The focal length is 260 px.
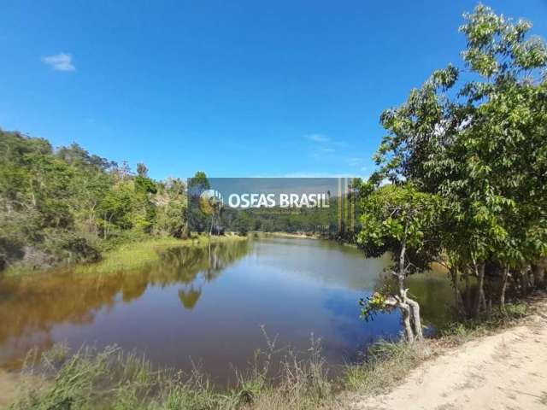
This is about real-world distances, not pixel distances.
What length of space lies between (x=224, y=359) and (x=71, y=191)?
1706 centimetres

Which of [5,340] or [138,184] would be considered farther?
[138,184]

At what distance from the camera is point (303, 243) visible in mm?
36781

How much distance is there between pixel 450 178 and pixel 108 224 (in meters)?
21.8

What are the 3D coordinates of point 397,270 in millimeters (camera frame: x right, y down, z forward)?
(2948, 1550, 6211)

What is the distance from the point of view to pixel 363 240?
496 centimetres

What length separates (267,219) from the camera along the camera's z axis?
207 ft

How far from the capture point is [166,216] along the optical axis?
30812 mm

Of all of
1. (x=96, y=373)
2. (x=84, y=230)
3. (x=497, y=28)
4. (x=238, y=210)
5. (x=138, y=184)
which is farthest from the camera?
(x=238, y=210)

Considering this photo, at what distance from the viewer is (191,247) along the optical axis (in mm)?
28547

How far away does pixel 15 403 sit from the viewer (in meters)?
3.22

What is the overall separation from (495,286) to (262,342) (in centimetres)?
689

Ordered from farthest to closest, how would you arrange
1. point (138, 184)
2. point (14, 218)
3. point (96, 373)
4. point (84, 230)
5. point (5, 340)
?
point (138, 184)
point (84, 230)
point (14, 218)
point (5, 340)
point (96, 373)

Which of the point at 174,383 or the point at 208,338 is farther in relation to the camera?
the point at 208,338

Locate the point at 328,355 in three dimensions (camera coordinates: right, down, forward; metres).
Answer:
(1.29, 3.54, 6.14)

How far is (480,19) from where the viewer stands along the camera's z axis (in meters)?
4.82

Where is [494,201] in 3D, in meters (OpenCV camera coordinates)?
(3.28, -0.06, 3.89)

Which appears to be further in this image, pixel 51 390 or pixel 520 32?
pixel 520 32

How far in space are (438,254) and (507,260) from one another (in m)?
1.67

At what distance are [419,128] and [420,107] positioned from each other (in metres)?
0.45

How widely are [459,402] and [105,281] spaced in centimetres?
1374

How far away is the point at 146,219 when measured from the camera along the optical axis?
94.8ft

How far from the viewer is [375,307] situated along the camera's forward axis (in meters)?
4.86
